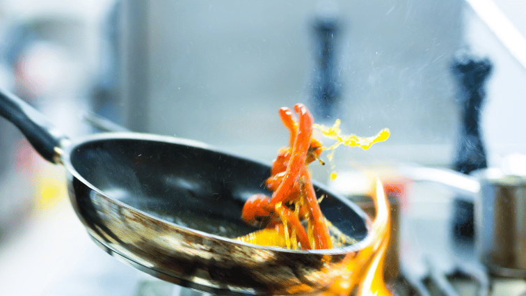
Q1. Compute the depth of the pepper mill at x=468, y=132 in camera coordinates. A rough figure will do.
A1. 87 cm

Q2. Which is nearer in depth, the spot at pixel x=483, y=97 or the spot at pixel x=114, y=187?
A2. the spot at pixel x=114, y=187

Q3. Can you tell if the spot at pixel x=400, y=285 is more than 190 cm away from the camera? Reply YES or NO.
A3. NO

